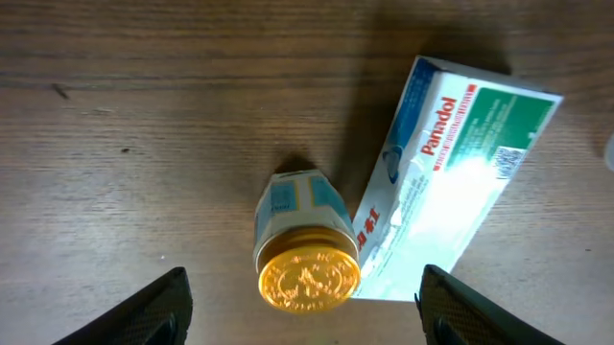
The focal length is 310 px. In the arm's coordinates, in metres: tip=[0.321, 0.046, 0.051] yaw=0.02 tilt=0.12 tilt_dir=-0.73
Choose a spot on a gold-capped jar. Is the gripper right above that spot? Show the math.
Gold-capped jar: at (305, 249)
Where the gripper would land: (304, 268)
Error right in the picture ≈ 0.000 m
Error up in the picture ≈ 0.007 m
Picture right, in the arm's axes = (cos(yaw), sin(yaw)) = (cos(0.02), sin(0.02)) = (1.000, 0.020)
Picture up, in the arm's axes = (-sin(yaw), cos(yaw)) = (-0.020, 1.000)
Move = error right × picture right + error up × picture up = 0.000 × (1.000, 0.020) + 0.007 × (-0.020, 1.000) = (0.000, 0.007) m
Goal = tip + move = (0.321, 0.046) + (0.000, 0.007) = (0.321, 0.053) m
Length of the move = √(0.000² + 0.007²) = 0.007 m
Lined up (within 0.02 m)? 0.007 < 0.02, so yes
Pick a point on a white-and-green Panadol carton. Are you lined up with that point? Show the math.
White-and-green Panadol carton: at (474, 114)
Where the gripper would land: (304, 268)
Error right in the picture ≈ 0.063 m
Error up in the picture ≈ 0.040 m
Picture right, in the arm's axes = (cos(yaw), sin(yaw)) = (cos(0.02), sin(0.02)) = (1.000, 0.020)
Picture up, in the arm's axes = (-sin(yaw), cos(yaw)) = (-0.020, 1.000)
Move = error right × picture right + error up × picture up = 0.063 × (1.000, 0.020) + 0.040 × (-0.020, 1.000) = (0.062, 0.041) m
Goal = tip + move = (0.321, 0.046) + (0.062, 0.041) = (0.383, 0.087) m
Length of the move = √(0.062² + 0.041²) = 0.074 m
Lined up (within 0.02 m)? 0.074 ≥ 0.02, so no
